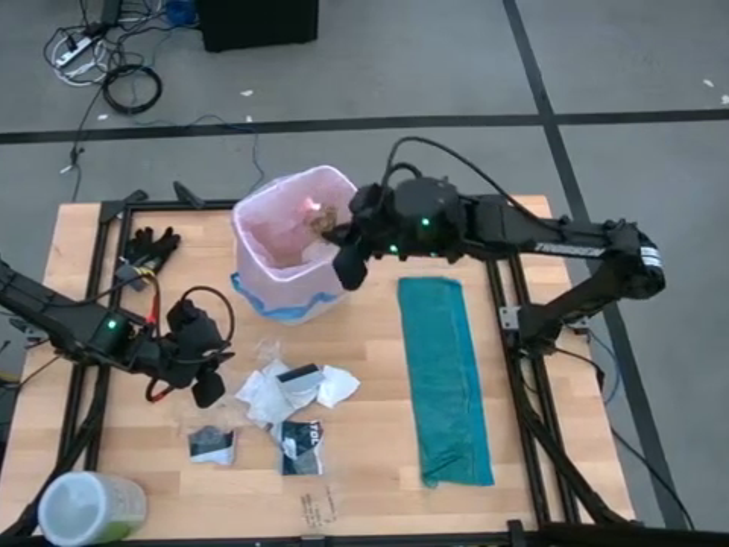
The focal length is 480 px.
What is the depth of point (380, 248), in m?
0.70
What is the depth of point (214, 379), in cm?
78.7
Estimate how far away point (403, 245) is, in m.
0.68
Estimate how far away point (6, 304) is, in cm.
78.2
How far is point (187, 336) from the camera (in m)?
0.78
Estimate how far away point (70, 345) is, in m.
0.88
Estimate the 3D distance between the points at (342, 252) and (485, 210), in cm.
19.6
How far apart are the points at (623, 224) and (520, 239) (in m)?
0.15
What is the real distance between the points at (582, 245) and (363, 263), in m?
0.28
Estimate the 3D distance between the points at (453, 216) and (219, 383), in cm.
44.7
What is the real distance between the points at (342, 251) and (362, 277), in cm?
4.9
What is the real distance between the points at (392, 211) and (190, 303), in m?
0.39
